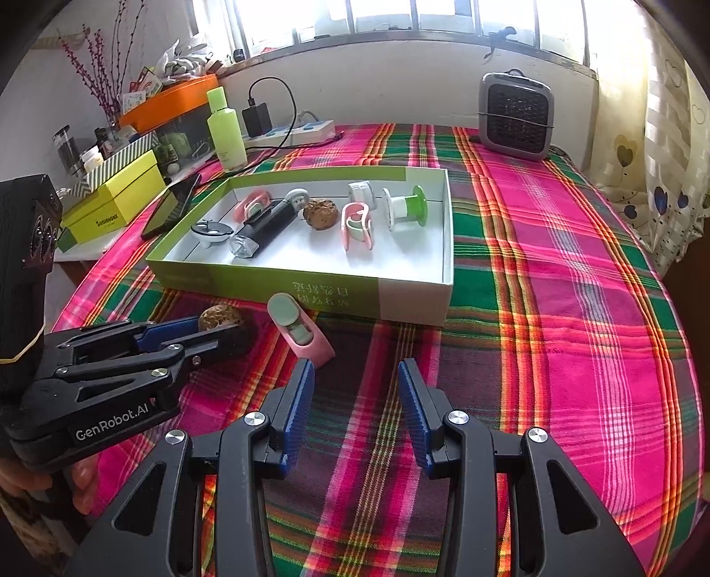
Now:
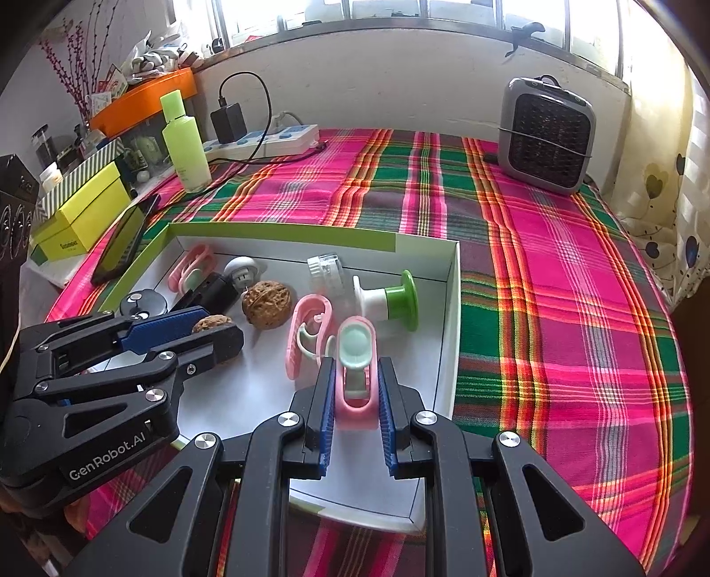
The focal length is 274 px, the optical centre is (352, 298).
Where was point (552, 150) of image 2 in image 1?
[519, 125]
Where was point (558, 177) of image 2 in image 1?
[526, 145]
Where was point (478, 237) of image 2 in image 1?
[464, 181]
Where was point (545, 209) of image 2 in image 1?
[517, 168]
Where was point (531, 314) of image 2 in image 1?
[505, 218]
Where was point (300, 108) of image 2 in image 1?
[316, 108]
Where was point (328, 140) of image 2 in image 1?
[343, 132]
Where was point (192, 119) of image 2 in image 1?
[233, 110]
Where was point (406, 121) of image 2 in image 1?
[405, 117]
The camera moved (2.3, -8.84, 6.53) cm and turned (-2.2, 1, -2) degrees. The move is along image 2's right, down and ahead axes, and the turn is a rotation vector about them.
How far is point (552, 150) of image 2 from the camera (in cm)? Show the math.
Same point in image 1: (519, 125)
Lens distortion: too large to triangulate
Depth by eye ≈ 21.3 cm
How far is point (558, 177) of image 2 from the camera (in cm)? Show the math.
Same point in image 1: (526, 145)
Lens distortion: too large to triangulate
Depth by eye ≈ 22.9 cm
